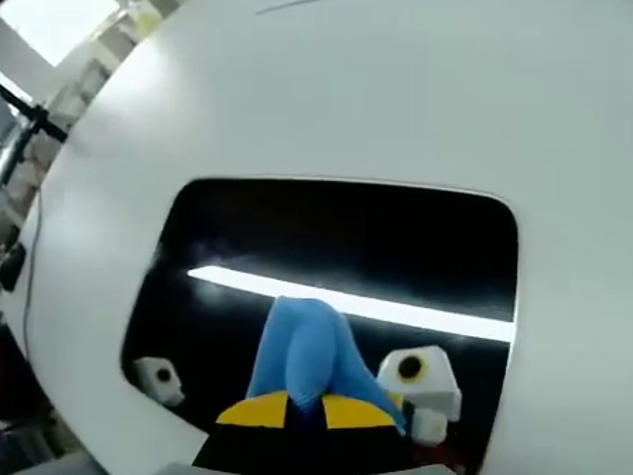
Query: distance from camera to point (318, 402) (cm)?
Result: In this image, the depth of point (318, 402) is roughly 9.9 cm.
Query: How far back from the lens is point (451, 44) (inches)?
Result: The range from the camera to point (451, 44) is 8.0 in.
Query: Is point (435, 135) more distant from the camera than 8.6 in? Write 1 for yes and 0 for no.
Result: 0
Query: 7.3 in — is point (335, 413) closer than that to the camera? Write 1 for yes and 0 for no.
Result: 1
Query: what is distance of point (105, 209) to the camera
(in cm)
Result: Looking through the camera, point (105, 209) is about 25.8 cm away.
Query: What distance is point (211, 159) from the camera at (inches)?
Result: The distance between the lens and point (211, 159) is 8.9 in.
